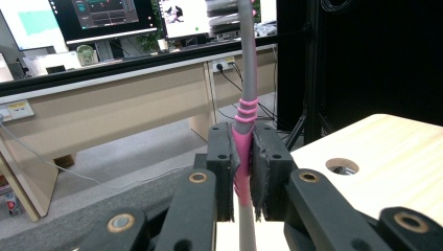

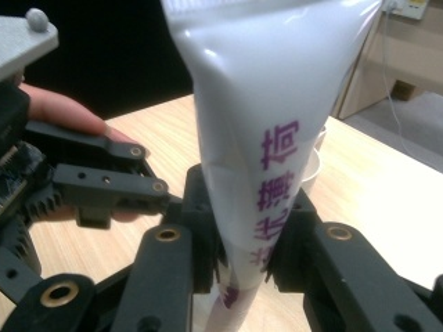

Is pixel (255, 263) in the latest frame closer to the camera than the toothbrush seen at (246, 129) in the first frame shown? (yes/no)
yes
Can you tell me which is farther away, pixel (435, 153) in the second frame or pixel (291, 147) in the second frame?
pixel (435, 153) in the second frame
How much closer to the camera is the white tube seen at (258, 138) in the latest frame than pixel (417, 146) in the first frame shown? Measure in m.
0.3 m
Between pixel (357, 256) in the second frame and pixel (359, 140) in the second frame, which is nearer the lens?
pixel (357, 256) in the second frame
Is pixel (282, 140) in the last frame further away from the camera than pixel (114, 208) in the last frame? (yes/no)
no
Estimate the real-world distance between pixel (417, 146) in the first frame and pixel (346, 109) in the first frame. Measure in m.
0.9 m
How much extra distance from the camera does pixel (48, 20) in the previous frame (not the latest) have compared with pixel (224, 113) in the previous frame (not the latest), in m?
1.3 m
